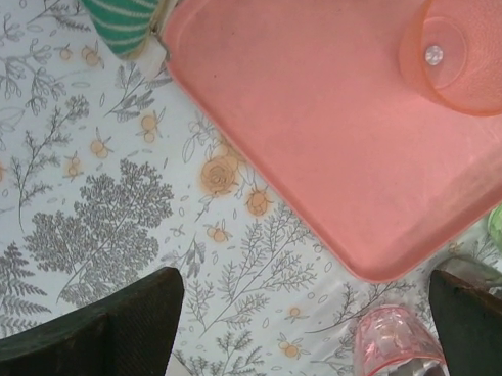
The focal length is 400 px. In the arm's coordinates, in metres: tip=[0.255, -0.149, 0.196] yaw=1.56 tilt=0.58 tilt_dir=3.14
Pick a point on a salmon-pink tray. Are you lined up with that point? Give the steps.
Salmon-pink tray: pixel (287, 62)
Spot straight below the gripper: (308, 184)
Gap right in the picture ≈ -0.015 m
Gap up in the picture ≈ 0.093 m
Picture right, in the arm's axes = (cos(yaw), sin(yaw)) = (cos(1.56), sin(1.56)) = (0.011, 1.000)
Picture up, in the arm's axes = (-sin(yaw), cos(yaw)) = (-1.000, 0.011)
Move = gap right * picture right + gap up * picture up = -0.015 * (0.011, 1.000) + 0.093 * (-1.000, 0.011) = (-0.093, -0.014) m
Target = tip + move = (0.255, -0.149) + (-0.093, -0.014) = (0.162, -0.163) m
Distance to move = sqrt((-0.093)^2 + (-0.014)^2) = 0.094 m
Lined up (within 0.02 m)? 0.094 >= 0.02, so no
